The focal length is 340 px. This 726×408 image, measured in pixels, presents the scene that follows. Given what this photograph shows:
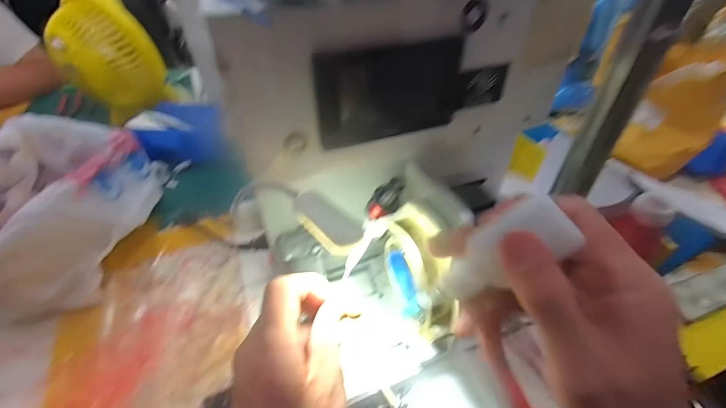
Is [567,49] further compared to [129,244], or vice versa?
[129,244]

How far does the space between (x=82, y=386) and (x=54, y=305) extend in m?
0.115

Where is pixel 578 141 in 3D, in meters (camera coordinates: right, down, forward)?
(0.213, -0.062, 0.334)

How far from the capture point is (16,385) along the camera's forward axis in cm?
38.1

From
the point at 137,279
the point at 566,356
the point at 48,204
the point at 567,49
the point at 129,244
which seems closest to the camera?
the point at 566,356

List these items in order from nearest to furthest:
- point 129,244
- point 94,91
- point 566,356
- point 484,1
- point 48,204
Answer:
1. point 566,356
2. point 484,1
3. point 48,204
4. point 129,244
5. point 94,91

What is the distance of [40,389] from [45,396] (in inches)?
0.62

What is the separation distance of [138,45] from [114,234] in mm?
522

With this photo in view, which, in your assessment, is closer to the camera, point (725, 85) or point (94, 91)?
point (725, 85)

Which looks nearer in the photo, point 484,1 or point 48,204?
point 484,1

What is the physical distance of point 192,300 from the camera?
0.452 meters

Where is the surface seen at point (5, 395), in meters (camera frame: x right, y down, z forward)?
(-0.397, 0.212, 0.373)

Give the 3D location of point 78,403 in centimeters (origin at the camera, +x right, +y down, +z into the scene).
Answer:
(-30.4, 21.4, 36.0)

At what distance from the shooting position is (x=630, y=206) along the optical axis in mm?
409

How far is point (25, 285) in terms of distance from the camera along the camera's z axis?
1.282ft

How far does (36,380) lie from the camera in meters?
0.383

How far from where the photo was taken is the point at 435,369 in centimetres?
37.9

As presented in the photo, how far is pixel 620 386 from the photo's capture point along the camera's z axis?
0.497 feet

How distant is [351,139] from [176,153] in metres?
0.555

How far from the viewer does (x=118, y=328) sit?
425mm

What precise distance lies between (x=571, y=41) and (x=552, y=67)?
2.9 cm

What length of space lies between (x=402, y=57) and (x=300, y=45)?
0.289 feet

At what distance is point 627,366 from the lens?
15.3cm
